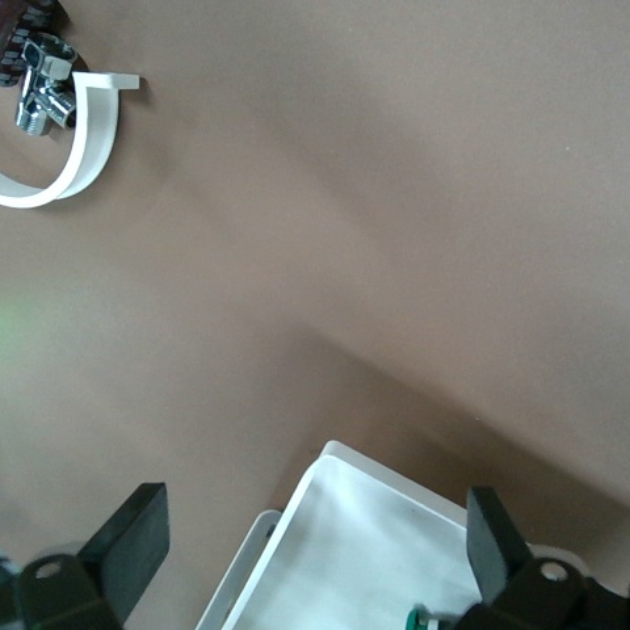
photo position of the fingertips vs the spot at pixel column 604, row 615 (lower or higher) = higher
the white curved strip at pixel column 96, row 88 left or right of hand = left
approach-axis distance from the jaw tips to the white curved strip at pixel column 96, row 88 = 13.3 centimeters
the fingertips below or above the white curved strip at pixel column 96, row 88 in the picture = below
